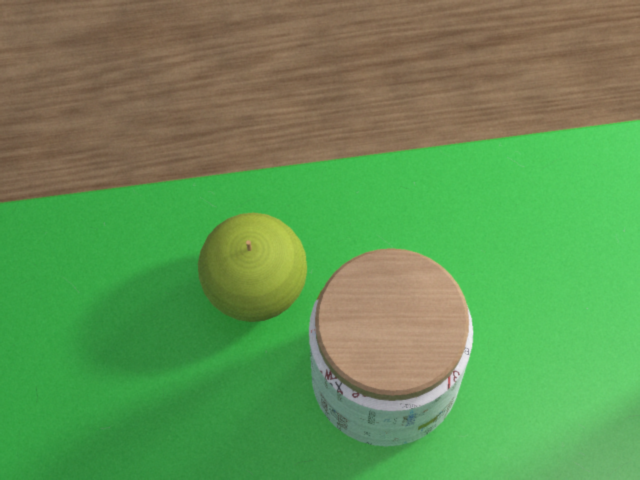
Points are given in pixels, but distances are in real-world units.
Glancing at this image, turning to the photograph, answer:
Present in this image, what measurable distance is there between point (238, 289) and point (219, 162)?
1.100m

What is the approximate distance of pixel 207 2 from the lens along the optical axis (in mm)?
1936

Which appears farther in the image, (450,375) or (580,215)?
(580,215)

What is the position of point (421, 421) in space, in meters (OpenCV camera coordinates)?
(0.055, 0.099, 0.726)

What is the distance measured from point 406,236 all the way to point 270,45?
1.131 metres

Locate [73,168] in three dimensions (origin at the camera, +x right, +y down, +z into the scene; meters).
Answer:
(-0.340, -0.099, 1.840)

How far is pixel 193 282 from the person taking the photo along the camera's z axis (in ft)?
2.655

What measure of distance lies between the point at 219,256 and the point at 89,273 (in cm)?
10.1

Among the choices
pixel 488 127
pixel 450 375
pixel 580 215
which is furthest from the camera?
pixel 488 127

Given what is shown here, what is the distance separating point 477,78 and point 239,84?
336 mm

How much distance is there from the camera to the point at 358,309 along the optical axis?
27.14 inches

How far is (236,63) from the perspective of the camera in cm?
189.8

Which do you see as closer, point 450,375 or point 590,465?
point 450,375

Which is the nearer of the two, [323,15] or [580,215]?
[580,215]

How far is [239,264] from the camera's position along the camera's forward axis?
75.2 centimetres

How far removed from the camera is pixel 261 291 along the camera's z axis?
0.753 metres

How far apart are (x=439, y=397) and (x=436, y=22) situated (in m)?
1.290

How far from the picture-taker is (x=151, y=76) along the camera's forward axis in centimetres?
189.2

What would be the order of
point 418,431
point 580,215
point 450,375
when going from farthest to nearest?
1. point 580,215
2. point 418,431
3. point 450,375

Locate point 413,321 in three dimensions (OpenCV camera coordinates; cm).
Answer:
(4.8, 4.2, 68.7)

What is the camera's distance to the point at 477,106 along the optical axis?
6.129ft

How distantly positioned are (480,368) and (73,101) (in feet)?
3.963

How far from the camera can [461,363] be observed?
696 millimetres
